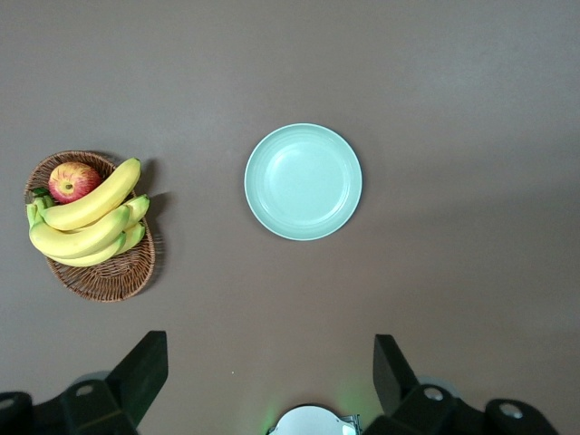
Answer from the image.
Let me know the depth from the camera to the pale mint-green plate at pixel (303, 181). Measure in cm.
Approximately 61.7 cm.
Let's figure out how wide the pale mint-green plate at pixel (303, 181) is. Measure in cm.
Approximately 19.8 cm.
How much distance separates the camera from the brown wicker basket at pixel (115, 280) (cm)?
Approximately 66.3 cm.
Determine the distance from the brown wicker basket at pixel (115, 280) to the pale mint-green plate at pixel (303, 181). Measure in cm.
Approximately 40.1 cm.
